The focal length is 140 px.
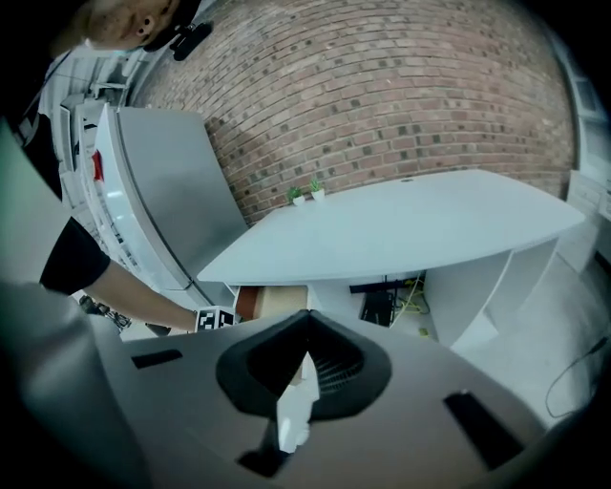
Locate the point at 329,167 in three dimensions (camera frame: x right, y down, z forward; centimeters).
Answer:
(11.9, -38.0, 67.8)

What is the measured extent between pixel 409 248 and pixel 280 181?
73.7 cm

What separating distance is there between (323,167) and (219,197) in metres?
0.585

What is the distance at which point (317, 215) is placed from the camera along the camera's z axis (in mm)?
504

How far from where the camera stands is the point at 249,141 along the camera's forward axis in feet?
2.231

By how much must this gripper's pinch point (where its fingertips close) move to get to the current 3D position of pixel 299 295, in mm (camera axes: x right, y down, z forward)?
(-18, 136, 387)

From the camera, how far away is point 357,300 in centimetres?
92.5

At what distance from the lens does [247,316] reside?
485 mm

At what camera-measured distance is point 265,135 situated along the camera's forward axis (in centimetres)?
64.7

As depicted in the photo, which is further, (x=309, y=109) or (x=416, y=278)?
(x=416, y=278)

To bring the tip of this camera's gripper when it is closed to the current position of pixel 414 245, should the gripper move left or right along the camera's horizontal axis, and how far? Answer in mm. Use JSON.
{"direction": "right", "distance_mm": 194}

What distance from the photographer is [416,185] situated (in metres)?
0.466

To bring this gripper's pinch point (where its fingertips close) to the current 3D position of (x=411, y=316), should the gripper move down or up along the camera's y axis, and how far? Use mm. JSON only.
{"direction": "down", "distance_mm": 403}

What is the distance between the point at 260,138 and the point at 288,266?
2.453 feet

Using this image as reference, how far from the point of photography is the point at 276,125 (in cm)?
61.1

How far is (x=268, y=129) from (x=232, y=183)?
1.356 feet

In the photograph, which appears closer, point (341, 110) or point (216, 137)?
point (341, 110)

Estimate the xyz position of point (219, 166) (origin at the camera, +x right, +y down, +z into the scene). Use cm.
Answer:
(-51.8, -45.1, 72.1)

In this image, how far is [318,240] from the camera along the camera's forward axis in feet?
1.132

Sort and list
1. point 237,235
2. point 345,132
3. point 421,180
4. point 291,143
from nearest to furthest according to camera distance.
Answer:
point 421,180
point 345,132
point 291,143
point 237,235

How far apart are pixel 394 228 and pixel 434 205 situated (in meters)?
0.170

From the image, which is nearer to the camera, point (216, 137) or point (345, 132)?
point (345, 132)

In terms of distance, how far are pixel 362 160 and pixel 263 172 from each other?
0.535m

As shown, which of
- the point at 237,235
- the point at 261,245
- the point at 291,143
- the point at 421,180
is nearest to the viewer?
the point at 261,245

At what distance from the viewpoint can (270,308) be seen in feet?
1.649

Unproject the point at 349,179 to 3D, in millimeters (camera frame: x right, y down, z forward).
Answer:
(222, -324, 684)

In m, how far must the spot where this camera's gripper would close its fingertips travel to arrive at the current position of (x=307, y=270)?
0.151
